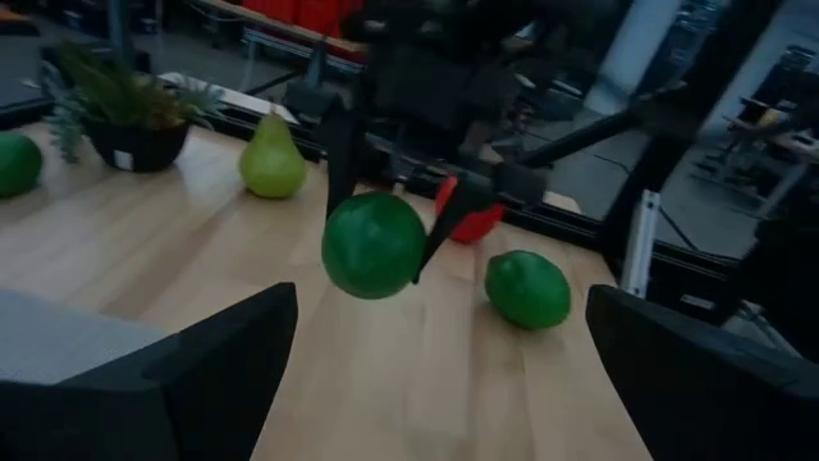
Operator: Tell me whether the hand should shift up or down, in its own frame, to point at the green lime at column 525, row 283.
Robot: down
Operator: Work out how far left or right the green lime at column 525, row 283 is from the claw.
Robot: 0.092 m to the right
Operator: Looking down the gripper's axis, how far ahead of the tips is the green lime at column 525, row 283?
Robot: 0.244 m
